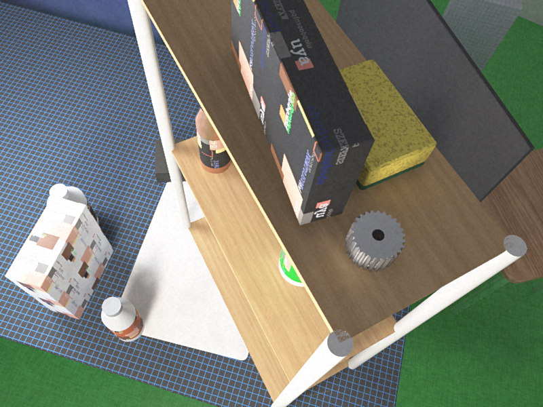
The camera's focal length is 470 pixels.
Input: Tell me: the box at (62, 258) or the gear at (371, 248), which is nearer the camera?
Output: The gear is in front.
Input: Compared with the bottle at (122, 319), is pixel (528, 351) farther from the camera?
Output: yes
Input: Please tell me whether pixel (483, 124) or pixel (176, 388) is farther from the camera.
Output: The more distant is pixel (176, 388).
Input: Camera distance of pixel (43, 134)?
Output: Roughly 42.3 in from the viewpoint.
